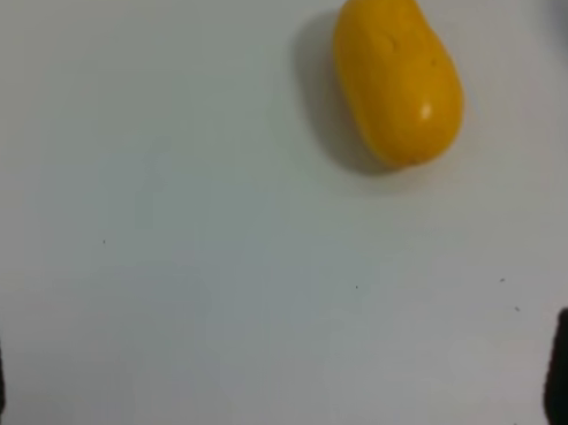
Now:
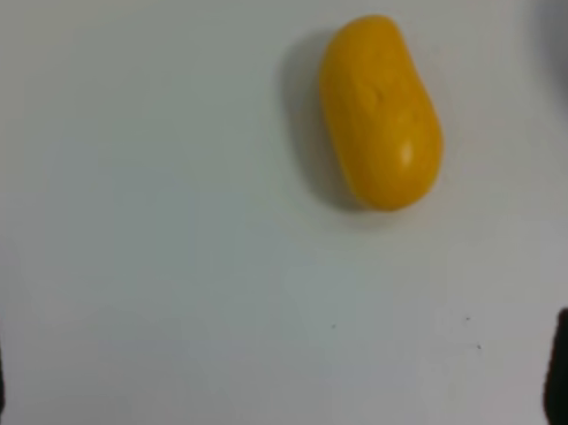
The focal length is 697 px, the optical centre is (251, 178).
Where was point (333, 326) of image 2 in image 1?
[358, 289]
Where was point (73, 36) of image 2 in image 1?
[88, 20]
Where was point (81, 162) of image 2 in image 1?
[93, 133]
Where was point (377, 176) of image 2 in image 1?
[396, 122]
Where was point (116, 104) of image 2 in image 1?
[130, 80]
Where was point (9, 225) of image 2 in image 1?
[18, 192]
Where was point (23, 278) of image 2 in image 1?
[30, 243]
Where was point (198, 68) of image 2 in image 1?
[212, 47]
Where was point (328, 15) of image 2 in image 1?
out of view
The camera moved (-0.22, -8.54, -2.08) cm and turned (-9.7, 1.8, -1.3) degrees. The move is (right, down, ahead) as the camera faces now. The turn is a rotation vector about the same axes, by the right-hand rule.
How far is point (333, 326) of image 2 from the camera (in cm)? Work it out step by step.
Same point in image 1: (358, 289)
Lens distortion: small
Without the rotation = (358, 289) rotated by (9.7, -1.8, 1.3) degrees = (333, 172)
Parallax in y = 172 - 326 = -154 px
Pixels from centre = 172 - 178 = -6 px
Depth = (focal length * move down - pixels from centre * move ahead) / parallax = (697 * (-8.54) - (-6) * (-2.08)) / (-154) = (-5952.38 - 12.48) / (-154) = -5964.86 / (-154) = 38.7 cm
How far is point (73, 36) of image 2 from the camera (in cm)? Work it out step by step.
Same point in image 1: (88, 20)
Lens distortion: small
Without the rotation = (88, 20) rotated by (9.7, -1.8, 1.3) degrees = (60, -116)
Parallax in y = -116 - 36 = -152 px
Pixels from centre = -116 - 178 = -294 px
Depth = (focal length * move down - pixels from centre * move ahead) / parallax = (697 * (-8.54) - (-294) * (-2.08)) / (-152) = (-5952.38 - 611.52) / (-152) = -6563.9 / (-152) = 43.2 cm
